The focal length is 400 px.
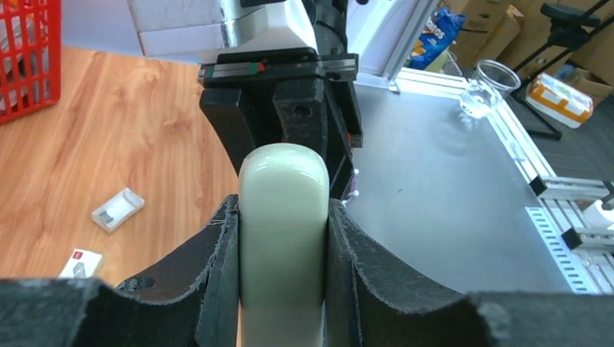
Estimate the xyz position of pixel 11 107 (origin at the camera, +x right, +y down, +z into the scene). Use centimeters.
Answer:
(-38.7, -8.6, 50.4)

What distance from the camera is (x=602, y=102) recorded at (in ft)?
9.96

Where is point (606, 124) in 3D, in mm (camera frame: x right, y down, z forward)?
(2039, -337, 2809)

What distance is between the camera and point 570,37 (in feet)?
7.34

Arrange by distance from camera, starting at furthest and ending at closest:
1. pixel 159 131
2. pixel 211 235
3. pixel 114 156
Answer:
pixel 159 131 > pixel 114 156 > pixel 211 235

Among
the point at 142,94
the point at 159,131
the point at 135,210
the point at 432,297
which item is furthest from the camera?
the point at 142,94

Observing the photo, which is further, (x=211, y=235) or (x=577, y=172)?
(x=577, y=172)

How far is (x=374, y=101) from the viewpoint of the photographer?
782 mm

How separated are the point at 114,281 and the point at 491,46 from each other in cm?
282.8

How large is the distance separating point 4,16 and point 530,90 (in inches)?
114.98

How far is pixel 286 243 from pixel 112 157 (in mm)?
484

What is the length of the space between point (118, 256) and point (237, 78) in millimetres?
347

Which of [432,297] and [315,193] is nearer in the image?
[432,297]

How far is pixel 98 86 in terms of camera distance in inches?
23.78

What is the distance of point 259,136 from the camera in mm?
206

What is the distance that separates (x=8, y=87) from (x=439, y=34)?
146.4 centimetres

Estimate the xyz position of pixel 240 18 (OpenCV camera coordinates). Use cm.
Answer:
(-2.3, -5.4, 13.7)

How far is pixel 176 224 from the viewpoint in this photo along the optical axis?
497 millimetres

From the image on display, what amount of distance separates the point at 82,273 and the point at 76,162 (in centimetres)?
17.0

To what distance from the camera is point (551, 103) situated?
104.64 inches

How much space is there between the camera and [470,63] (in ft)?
9.06

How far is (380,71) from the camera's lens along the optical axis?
83.2cm
